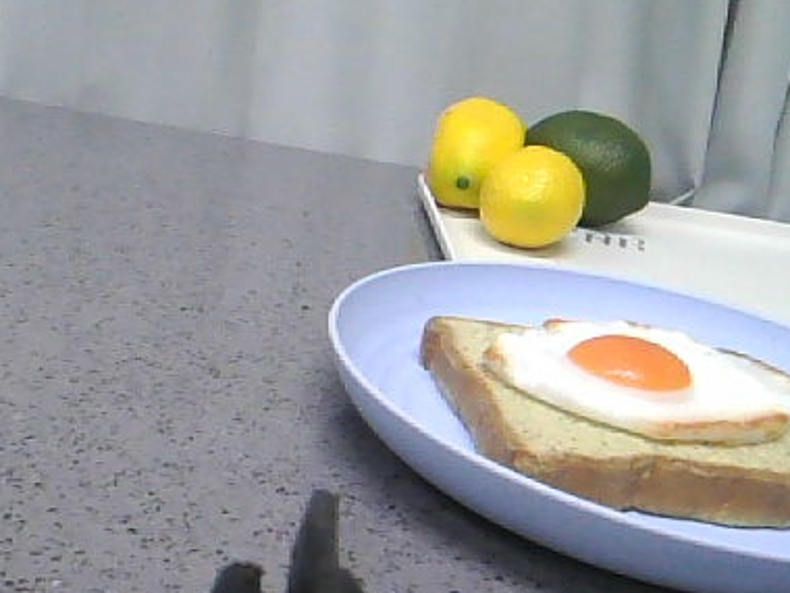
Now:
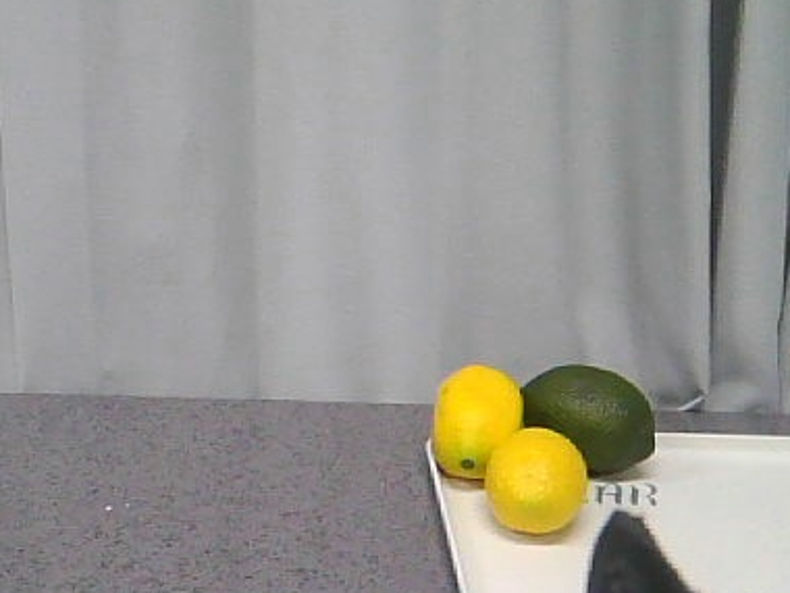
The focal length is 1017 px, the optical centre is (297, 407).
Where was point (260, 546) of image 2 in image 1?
[245, 221]
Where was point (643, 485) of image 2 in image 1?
[631, 238]
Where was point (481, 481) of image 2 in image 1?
[475, 207]
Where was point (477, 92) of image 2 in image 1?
out of view
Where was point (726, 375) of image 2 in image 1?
[719, 173]
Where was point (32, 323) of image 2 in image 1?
[17, 17]
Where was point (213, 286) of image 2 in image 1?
[213, 3]
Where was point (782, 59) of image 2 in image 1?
out of view
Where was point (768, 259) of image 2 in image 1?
[780, 48]
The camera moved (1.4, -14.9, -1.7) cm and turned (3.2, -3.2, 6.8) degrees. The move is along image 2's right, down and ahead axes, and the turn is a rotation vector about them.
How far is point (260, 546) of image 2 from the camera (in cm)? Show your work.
Match in image 1: (245, 221)
Lens distortion: small
With the camera's turn undone = (245, 221) rotated by (-3.2, 3.2, -6.8) degrees = (284, 283)
Disparity in y = 283 - 546 = -263 px
Pixels from centre = 283 - 407 = -124 px
Depth = (focal length × move down - pixels from centre × move ahead) / disparity = (1017 × (-14.9) - (-124) × (-1.7)) / (-263) = (-15153.3 - 210.8) / (-263) = -15364.1 / (-263) = 58.4 cm
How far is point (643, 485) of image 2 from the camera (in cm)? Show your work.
Match in image 1: (631, 238)
Lens distortion: small
With the camera's turn undone = (631, 238) rotated by (-3.2, 3.2, -6.8) degrees = (672, 251)
Disparity in y = 251 - 485 = -234 px
Pixels from centre = 251 - 407 = -156 px
Depth = (focal length × move down - pixels from centre × move ahead) / disparity = (1017 × (-14.9) - (-156) × (-1.7)) / (-234) = (-15153.3 - 265.2) / (-234) = -15418.5 / (-234) = 65.9 cm
